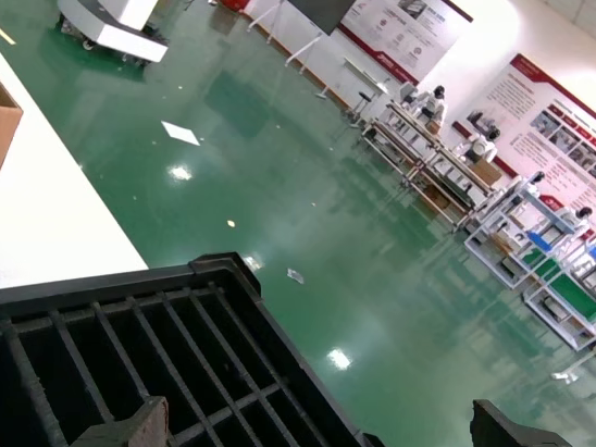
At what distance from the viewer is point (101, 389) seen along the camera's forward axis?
0.38 meters

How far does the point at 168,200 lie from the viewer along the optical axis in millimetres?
2194

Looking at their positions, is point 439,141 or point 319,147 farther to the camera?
point 439,141

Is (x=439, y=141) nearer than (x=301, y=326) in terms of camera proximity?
No

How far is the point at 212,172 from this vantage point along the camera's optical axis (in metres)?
2.77

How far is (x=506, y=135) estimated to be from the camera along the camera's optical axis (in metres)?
6.68

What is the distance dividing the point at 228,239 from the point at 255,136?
5.892ft

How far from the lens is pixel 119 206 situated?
191.2 centimetres

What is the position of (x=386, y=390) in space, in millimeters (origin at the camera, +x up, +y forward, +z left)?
(-865, 2189, -457)

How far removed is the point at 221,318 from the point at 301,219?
2.63m

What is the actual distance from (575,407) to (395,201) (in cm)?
281.9

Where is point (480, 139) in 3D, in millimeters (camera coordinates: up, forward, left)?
(1269, 6471, -2759)

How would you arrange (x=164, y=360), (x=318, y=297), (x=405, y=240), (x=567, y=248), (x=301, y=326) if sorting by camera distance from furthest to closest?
(x=567, y=248) → (x=405, y=240) → (x=318, y=297) → (x=301, y=326) → (x=164, y=360)

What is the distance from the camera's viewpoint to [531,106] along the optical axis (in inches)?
256.72

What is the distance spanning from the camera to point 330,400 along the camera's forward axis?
1.541ft

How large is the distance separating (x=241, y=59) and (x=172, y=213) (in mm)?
4292

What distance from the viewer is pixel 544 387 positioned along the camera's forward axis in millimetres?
3787

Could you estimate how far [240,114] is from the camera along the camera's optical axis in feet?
13.32

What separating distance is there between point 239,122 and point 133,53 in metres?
1.10

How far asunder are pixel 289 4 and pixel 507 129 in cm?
419.2

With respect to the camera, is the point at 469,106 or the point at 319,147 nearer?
the point at 319,147

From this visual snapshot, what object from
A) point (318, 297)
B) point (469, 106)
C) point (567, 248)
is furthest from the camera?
point (469, 106)

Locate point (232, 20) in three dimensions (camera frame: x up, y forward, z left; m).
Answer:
(3.589, 7.499, 1.163)
